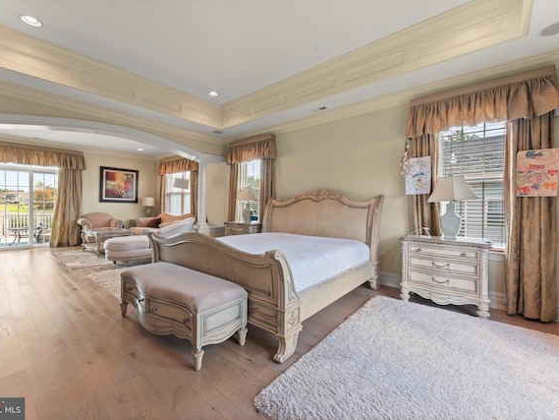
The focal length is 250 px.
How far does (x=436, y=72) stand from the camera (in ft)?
9.60

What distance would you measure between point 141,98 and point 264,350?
12.7ft

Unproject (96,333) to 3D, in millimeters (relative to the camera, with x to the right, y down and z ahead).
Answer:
(-1623, 1098, 2187)

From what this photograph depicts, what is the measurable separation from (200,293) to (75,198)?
7369 mm

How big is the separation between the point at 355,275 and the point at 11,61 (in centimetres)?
457

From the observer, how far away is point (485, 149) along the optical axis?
305 cm

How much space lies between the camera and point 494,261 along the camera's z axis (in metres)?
2.96

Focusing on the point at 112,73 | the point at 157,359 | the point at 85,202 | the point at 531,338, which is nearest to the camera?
the point at 157,359

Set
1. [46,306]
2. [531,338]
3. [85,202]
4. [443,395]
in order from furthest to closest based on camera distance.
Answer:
[85,202] > [46,306] > [531,338] > [443,395]

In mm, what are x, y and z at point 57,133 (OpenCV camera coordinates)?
(-5148, -1773, 5679)

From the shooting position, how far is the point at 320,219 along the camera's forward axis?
13.0 ft

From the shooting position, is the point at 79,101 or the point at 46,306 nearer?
the point at 46,306

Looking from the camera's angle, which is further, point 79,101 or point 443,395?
point 79,101

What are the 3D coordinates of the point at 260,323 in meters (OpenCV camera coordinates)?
(-0.15, 0.90, 2.02)

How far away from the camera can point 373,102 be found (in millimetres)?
3684

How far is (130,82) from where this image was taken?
3.65 metres

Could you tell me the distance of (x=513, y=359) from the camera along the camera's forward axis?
6.36 ft

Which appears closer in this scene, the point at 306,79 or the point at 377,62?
the point at 377,62

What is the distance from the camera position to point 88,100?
355cm

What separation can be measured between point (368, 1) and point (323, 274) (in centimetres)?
258

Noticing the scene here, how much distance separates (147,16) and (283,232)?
128 inches

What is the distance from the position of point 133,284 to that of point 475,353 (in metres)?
2.96

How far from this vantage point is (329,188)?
4.18 m
